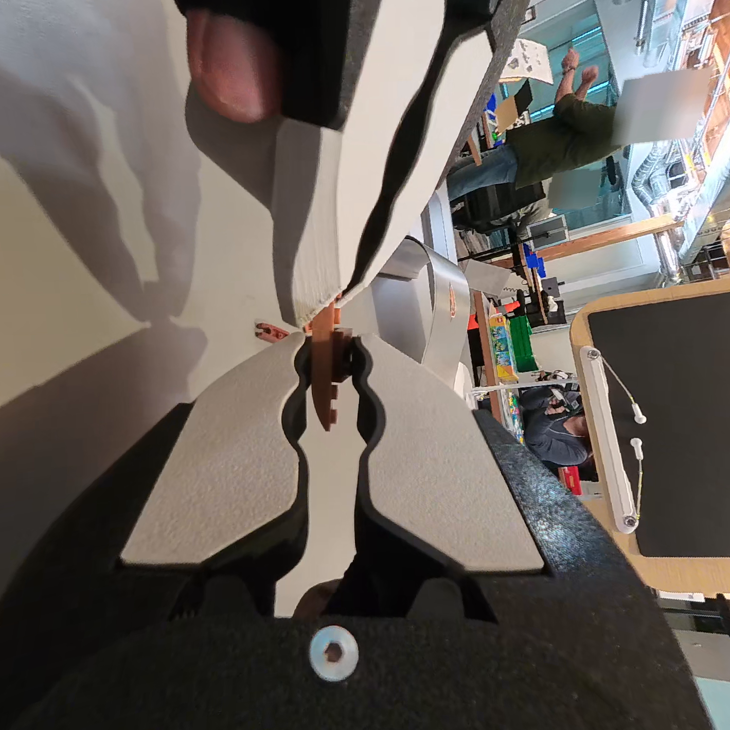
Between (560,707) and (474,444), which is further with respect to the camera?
(474,444)

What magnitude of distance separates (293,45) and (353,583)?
0.136 meters

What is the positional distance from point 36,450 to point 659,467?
57.8cm

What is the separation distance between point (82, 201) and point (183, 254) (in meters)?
0.042

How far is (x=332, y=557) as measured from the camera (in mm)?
231

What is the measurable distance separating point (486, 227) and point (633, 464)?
158.28 inches

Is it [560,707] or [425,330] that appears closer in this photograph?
[560,707]

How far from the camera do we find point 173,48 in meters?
0.186

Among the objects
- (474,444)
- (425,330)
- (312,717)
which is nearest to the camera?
(312,717)

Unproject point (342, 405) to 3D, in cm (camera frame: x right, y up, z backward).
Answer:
(-1.6, -2.7, -27.3)

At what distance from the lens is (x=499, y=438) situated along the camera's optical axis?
0.091m

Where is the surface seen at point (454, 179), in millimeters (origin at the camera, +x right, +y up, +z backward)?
(603, 1279, -2917)

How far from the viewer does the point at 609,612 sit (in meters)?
0.061

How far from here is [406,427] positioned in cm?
9.1

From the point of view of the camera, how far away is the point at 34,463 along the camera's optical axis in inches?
4.25

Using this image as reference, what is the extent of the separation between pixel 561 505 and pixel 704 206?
253.27 inches

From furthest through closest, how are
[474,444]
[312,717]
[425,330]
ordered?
1. [425,330]
2. [474,444]
3. [312,717]

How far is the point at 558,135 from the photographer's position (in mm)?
2613

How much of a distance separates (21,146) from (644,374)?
1.948 feet

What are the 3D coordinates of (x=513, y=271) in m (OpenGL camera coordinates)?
(1.512, 0.961, -4.428)

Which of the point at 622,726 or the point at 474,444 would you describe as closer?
the point at 622,726

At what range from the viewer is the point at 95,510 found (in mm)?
67

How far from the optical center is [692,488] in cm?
48.4
